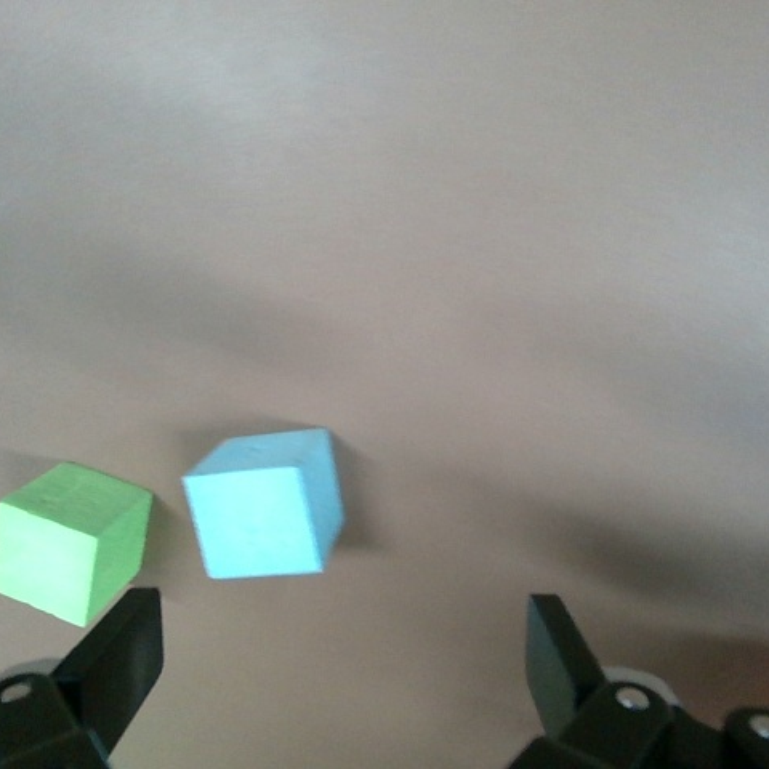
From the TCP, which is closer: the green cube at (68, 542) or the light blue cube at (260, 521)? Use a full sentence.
The jaws are nearer to one of the green cube at (68, 542) and the light blue cube at (260, 521), namely the light blue cube.
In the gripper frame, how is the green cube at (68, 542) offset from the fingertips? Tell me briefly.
You'd move 16.1 cm left, 3.4 cm down and 16.6 cm forward.
